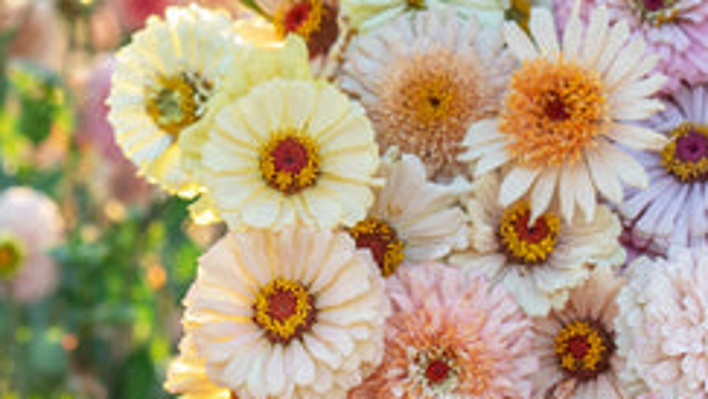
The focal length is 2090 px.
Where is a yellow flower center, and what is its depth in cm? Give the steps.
Pixel: (552, 112)
Edge pixels: (517, 158), (587, 71)
Size in the image = √((587 − 517)² + (158 − 71)²) = 112 px
Actual size ≈ 4.5 cm
Depth = focal length × actual size / size in the image = 2090 × 4.5 / 112 = 84.0 cm
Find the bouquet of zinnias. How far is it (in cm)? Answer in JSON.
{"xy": [691, 266], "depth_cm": 82.1}
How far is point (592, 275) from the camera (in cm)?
85.1
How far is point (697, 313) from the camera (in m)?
0.805
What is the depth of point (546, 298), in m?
0.840
